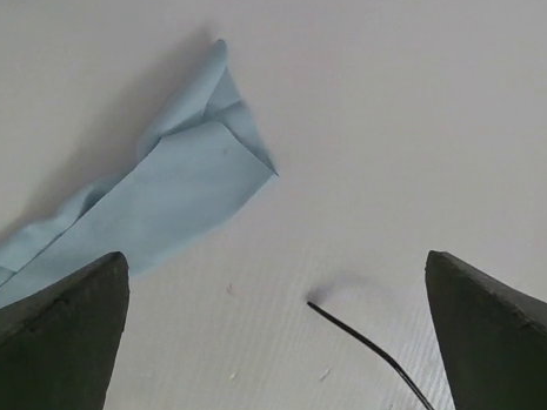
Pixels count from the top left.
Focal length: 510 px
depth to the thin black temple located at (388, 358): 27.6 centimetres.
the crumpled light blue cloth located at (158, 187) depth along approach from the fingertips: 5.8 centimetres.
the thin black temple located at (388, 358) horizontal offset from tool tip: Right by 5.9 centimetres.
TCP lateral offset to the crumpled light blue cloth located at (158, 187): Left by 5.0 centimetres.
